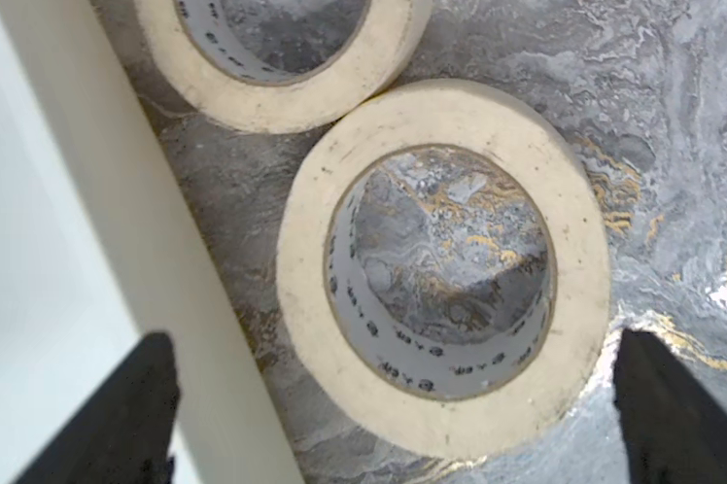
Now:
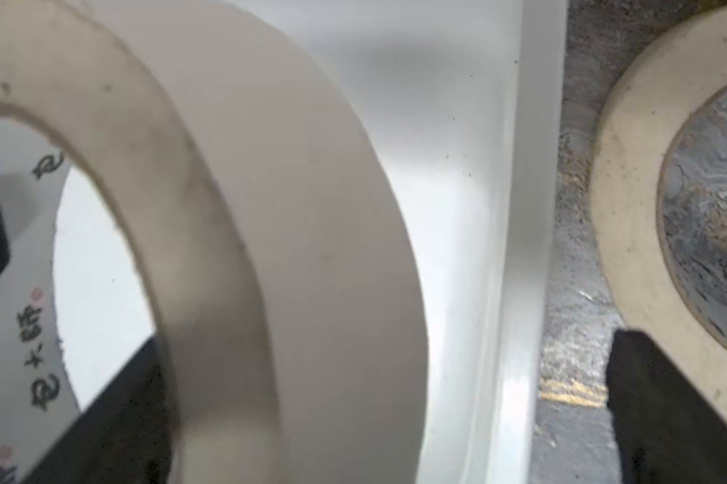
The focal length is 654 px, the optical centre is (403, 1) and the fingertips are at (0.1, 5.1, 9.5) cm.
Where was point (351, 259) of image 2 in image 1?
out of view
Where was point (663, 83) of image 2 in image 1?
[296, 234]
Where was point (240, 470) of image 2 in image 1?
out of view
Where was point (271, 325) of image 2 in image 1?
out of view
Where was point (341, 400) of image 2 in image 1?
out of view
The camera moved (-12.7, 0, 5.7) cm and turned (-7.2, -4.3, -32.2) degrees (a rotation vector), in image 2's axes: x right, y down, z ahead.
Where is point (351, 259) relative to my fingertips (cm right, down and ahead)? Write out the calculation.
Same point in image 1: out of view, so can't triangulate
Estimated depth ≈ 8.6 cm
Right of the camera ≈ -0.7 cm
Down from the camera ≈ 3.2 cm
From the fingertips = (right, down, depth) − fingertips = (-0.7, 3.2, 8.6) − (0.1, 5.1, 9.5) = (-0.8, -1.9, -0.9) cm
Between the fingers? no
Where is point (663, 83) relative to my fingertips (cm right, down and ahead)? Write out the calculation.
Same point in image 1: (296, 234)
Lens distortion: small
Without the rotation = (296, 234) rotated by (7.2, 4.3, 32.2) degrees = (265, 72)
Shift in x = 265 − 663 = -398 px
Pixels from centre = 265 − 403 = -138 px
Depth = (focal length × move right − pixels from centre × move ahead) / shift = (654 × (-12.7) − (-138) × 5.7) / (-398) = (-8305.8 − (-786.6)) / (-398) = -7519.2 / (-398) = 18.9 cm
Right of the camera ≈ 7.5 cm
Down from the camera ≈ 2.2 cm
From the fingertips = (right, down, depth) − fingertips = (7.5, 2.2, 18.9) − (0.1, 5.1, 9.5) = (7.4, -2.9, 9.4) cm
Between the fingers? no
